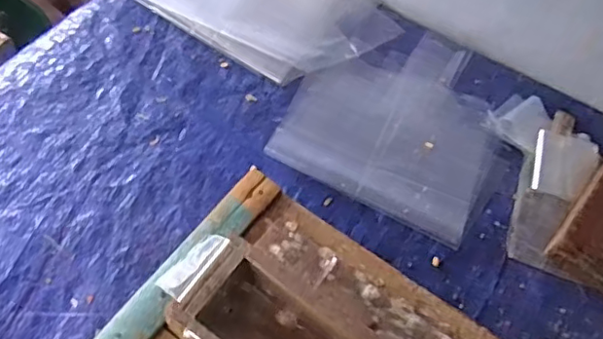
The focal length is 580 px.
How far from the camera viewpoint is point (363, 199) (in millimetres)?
636

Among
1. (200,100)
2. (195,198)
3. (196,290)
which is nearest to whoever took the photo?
(196,290)

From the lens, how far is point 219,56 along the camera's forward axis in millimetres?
722

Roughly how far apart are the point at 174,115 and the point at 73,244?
0.628ft

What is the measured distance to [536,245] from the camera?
0.637m

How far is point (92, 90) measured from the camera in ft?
2.212

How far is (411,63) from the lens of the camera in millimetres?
758

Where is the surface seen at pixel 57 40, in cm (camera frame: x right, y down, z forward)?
(-30.7, -16.3, 70.8)

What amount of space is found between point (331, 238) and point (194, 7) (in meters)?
0.387

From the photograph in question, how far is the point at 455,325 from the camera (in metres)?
0.509

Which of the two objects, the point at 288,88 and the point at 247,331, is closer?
the point at 247,331

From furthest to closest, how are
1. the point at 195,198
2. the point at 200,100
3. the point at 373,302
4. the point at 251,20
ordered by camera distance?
the point at 251,20 → the point at 200,100 → the point at 195,198 → the point at 373,302

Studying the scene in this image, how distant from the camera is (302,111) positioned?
697mm

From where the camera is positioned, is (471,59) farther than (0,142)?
Yes

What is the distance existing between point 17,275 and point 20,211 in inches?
2.80

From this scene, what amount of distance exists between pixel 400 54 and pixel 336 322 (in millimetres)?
415

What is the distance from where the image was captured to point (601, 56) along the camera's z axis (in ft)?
2.322

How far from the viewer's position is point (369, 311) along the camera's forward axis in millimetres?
505

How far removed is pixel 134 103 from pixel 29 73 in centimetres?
13.7

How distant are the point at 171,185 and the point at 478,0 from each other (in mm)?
444

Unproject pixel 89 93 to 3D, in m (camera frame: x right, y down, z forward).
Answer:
(-0.252, -0.091, 0.671)

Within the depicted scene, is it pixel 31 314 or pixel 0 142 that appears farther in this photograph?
pixel 0 142

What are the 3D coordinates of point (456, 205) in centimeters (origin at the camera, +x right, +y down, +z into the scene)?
(16.3, 3.8, 64.7)
